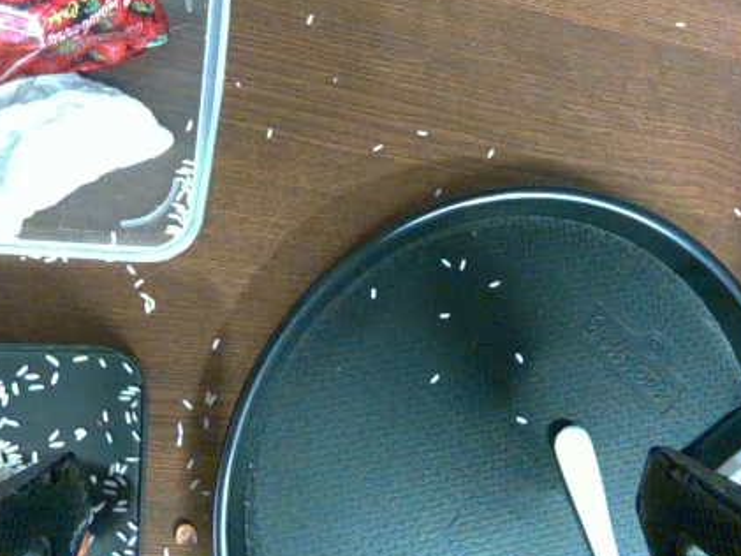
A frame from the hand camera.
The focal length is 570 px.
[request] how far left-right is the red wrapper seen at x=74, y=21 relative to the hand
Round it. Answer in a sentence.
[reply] The left-right offset of the red wrapper with respect to the end effector is 15 cm to the left.
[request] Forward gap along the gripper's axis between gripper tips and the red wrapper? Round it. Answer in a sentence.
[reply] The approach depth from the fingertips to the red wrapper is about 24 cm.
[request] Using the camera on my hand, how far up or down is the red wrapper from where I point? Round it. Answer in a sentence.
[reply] From the hand camera's perspective, the red wrapper is offset from the gripper centerline by 6 cm up.
